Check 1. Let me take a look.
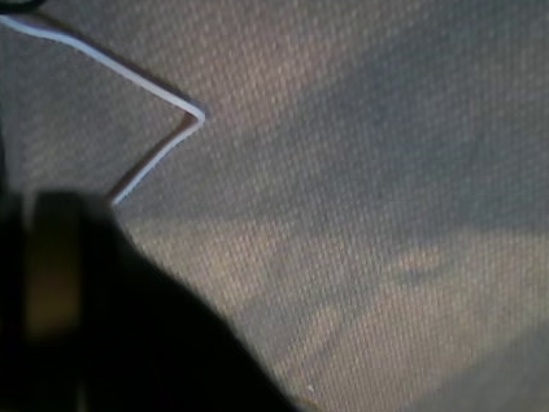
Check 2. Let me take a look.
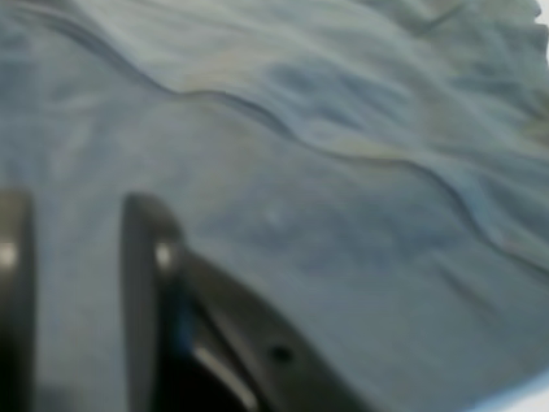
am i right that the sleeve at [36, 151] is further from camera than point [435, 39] no
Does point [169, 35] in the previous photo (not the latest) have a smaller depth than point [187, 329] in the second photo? no
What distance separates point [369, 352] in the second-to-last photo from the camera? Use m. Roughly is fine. about 0.90 m
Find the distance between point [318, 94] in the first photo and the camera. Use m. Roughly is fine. about 0.68 m
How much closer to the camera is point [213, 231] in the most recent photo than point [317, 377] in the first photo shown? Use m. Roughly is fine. 0.73 m
